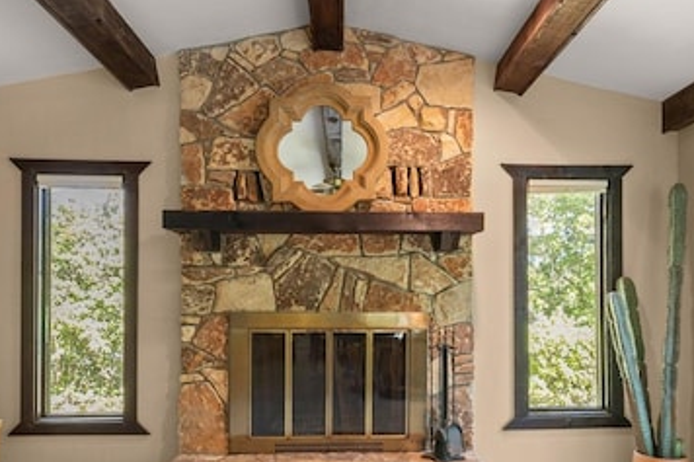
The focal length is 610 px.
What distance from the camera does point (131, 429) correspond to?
3637mm

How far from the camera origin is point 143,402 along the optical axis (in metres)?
3.66

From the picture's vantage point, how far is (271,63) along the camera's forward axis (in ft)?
12.6

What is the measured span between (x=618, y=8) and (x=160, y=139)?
263 cm

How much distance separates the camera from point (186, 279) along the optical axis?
3.68 meters

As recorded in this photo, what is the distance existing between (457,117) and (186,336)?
6.94 feet

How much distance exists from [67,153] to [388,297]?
2.11 m

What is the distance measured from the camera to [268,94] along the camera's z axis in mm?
3804

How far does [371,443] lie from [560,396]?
1.27m

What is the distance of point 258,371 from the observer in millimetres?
3647

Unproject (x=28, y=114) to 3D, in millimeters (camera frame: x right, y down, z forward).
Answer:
(-1891, -686, 3765)

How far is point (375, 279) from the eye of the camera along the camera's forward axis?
371cm

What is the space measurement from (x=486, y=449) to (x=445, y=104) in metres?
2.16

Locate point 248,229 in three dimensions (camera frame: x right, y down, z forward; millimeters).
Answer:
(-539, -4, 3398)

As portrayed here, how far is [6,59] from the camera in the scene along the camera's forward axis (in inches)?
135

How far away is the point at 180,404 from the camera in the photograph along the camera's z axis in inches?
142

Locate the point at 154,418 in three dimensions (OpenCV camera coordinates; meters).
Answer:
(-1.15, 1.13, 3.66)

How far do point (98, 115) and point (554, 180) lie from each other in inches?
112
